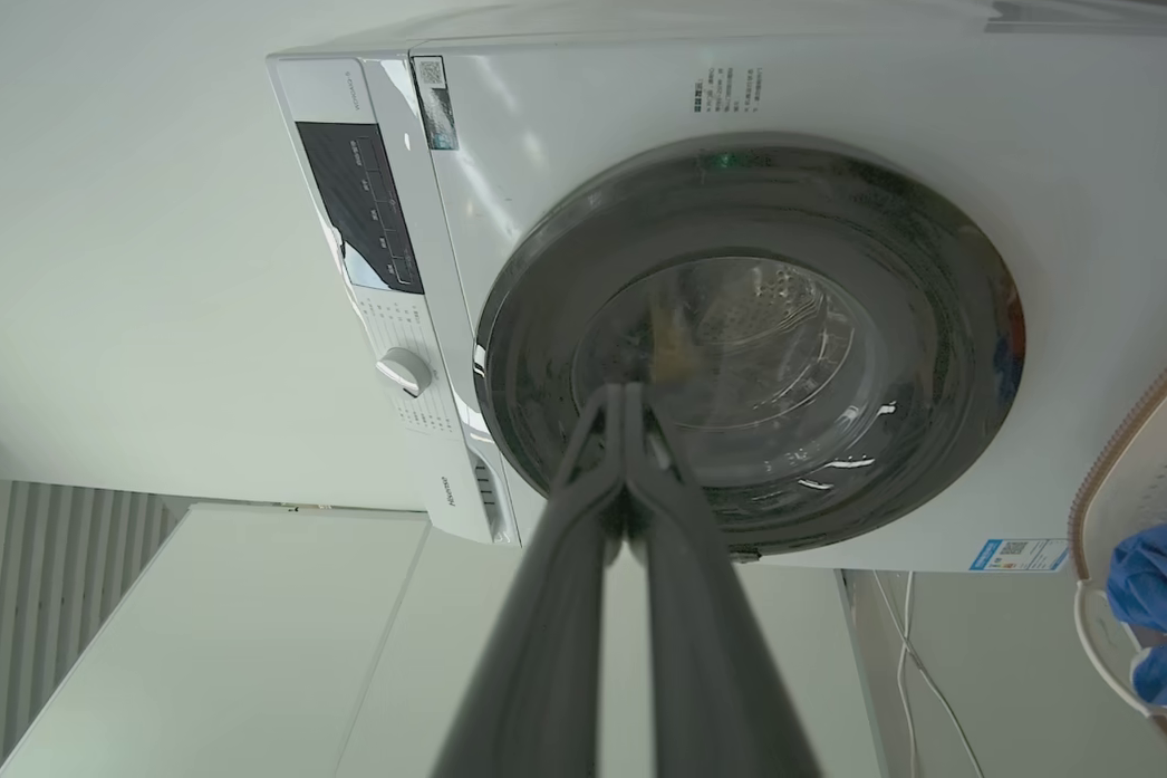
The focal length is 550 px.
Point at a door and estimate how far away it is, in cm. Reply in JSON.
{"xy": [943, 310], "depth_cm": 43.2}
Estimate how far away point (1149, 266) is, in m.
0.434
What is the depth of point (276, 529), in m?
1.693
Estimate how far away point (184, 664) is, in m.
1.367
